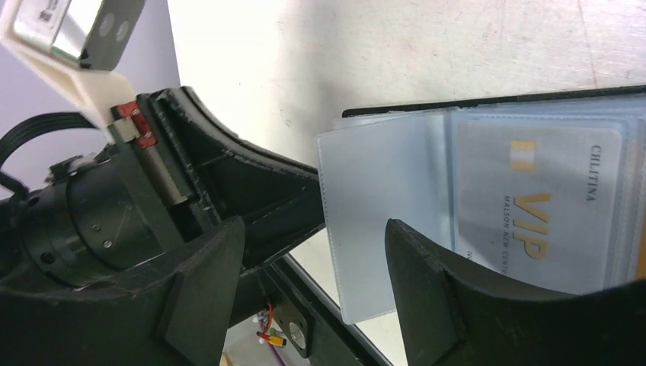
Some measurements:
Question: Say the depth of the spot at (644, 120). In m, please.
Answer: 0.097

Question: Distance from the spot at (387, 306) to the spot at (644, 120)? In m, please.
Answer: 0.123

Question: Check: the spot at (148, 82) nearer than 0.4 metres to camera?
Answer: no

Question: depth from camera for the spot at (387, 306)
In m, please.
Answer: 0.166

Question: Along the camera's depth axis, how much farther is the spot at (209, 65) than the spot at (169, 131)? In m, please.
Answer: 0.220

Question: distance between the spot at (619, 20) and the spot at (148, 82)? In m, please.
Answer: 0.527

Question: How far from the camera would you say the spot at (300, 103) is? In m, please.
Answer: 0.241

